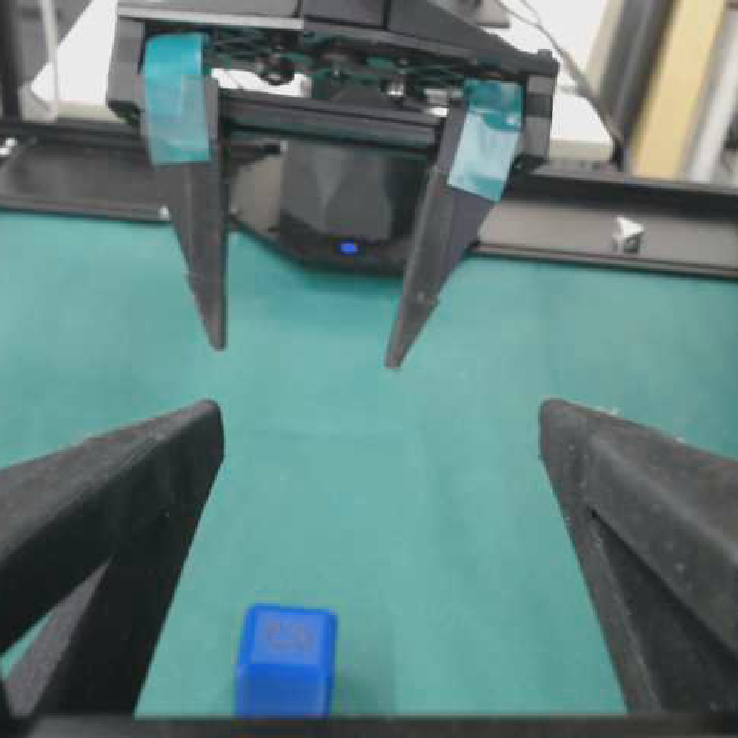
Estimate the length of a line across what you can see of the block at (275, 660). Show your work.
Physical span ≈ 3.9 cm
Edges: (238, 659), (334, 663)
Span in pixels = √((334 − 238)² + (663 − 659)²) = 96 px
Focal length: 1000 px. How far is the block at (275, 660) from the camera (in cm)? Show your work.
Depth = focal length × physical span / span in pixels = 1000 × 3.9 / 96 = 40.6 cm
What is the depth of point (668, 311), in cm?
75.0
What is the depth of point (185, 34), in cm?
27.6
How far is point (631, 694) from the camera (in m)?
0.121
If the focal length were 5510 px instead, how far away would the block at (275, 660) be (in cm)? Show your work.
Depth = focal length × physical span / span in pixels = 5510 × 3.9 / 96 = 223.8 cm
